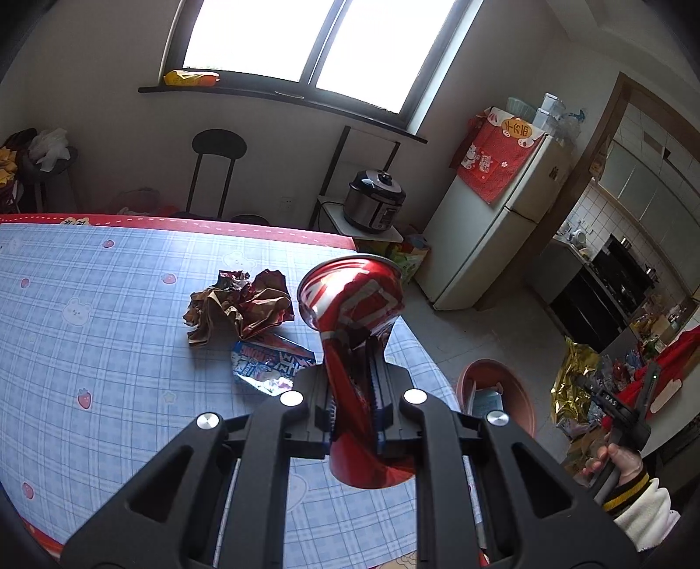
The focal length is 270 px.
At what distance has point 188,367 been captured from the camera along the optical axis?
1.013 feet

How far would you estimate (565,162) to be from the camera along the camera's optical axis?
1123 mm

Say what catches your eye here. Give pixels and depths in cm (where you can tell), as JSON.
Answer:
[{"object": "table", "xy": [109, 350]}, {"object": "blue-and-white packet", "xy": [267, 363], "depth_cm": 34.2}, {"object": "crushed red can", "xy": [354, 306], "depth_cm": 10.0}, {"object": "crumpled brown wrapper", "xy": [240, 306], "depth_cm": 36.7}]

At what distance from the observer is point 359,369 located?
9.7 cm

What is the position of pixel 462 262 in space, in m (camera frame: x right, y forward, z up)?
(0.706, 1.595, 0.116)

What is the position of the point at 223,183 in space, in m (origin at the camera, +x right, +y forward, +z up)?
(-0.650, 1.208, 0.497)

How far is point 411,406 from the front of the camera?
0.229 feet

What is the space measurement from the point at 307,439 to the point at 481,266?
5.819ft

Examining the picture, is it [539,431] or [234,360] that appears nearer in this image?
[234,360]

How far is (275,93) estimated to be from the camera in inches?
39.67

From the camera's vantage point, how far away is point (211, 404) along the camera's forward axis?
28.7cm

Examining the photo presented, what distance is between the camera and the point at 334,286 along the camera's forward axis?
103 mm

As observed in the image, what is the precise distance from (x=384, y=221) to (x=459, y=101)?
3.212ft

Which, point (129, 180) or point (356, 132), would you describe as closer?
point (129, 180)

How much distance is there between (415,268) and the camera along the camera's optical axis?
1.84 meters

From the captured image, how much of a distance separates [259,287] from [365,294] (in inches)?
12.97

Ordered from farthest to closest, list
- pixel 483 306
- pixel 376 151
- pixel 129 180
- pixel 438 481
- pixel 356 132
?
pixel 483 306 → pixel 376 151 → pixel 356 132 → pixel 129 180 → pixel 438 481

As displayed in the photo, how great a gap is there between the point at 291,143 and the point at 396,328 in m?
1.15
